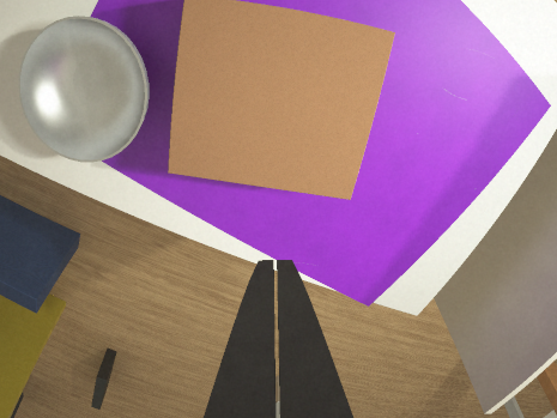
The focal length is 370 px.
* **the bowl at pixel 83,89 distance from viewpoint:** 41.7 cm
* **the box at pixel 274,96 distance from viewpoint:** 36.7 cm
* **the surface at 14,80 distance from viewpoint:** 40.7 cm
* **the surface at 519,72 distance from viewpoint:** 41.6 cm
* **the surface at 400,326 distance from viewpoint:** 202.4 cm
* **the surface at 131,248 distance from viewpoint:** 169.8 cm
